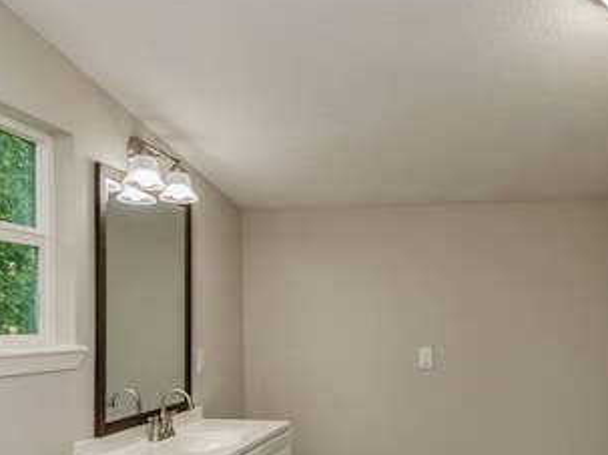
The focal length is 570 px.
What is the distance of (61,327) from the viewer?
6.92 ft

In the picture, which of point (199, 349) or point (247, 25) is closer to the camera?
point (247, 25)

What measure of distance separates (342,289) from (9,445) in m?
1.94

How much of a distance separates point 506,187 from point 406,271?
0.74 meters

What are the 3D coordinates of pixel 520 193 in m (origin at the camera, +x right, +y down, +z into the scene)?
(1.17, -0.18, 2.97)

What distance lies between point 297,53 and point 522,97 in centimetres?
83

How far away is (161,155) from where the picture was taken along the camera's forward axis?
8.90 feet

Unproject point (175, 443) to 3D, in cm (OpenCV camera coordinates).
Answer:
(-53, 91, 235)

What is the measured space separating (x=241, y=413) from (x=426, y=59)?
2318 millimetres

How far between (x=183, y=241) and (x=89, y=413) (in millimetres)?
984

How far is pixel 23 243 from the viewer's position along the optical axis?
2075 mm

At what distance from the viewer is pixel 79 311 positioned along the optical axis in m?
2.14

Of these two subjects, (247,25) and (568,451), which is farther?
(568,451)

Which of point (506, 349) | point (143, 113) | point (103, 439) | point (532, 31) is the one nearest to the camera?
point (532, 31)

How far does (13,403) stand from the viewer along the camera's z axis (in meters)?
1.81

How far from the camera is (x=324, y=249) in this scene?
3402 millimetres

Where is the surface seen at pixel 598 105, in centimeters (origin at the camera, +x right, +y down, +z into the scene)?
(111, -45, 207)

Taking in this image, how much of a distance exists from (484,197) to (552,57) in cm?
131

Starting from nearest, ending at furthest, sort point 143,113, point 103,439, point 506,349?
point 103,439, point 143,113, point 506,349

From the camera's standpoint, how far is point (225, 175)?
3.08 m

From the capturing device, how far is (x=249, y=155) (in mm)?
2812

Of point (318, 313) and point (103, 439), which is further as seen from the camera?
point (318, 313)

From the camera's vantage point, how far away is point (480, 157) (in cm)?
260
